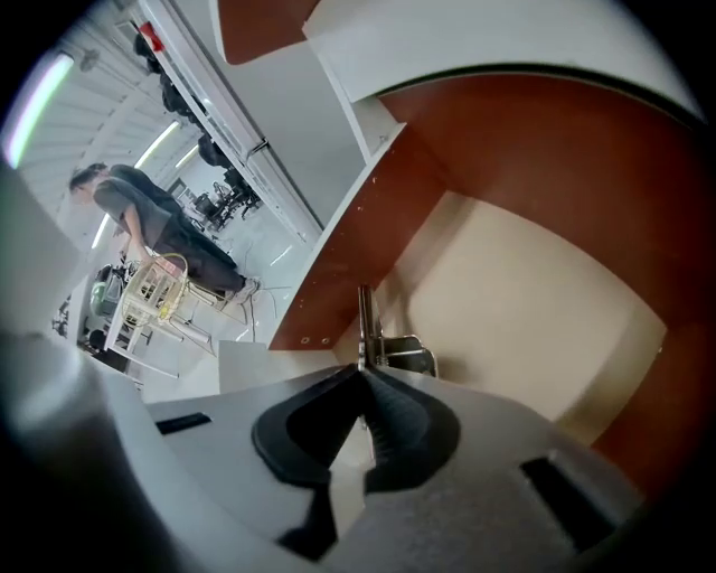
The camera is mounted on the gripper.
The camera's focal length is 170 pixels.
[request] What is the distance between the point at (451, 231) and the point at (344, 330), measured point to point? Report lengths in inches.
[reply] 7.3 inches
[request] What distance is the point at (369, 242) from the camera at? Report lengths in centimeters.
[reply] 16.6 centimeters
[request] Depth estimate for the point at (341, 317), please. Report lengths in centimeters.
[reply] 21.0 centimeters
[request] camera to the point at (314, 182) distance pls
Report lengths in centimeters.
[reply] 45.4 centimeters
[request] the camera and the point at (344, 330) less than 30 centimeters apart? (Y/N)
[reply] Y
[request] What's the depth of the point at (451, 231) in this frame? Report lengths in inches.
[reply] 6.6 inches
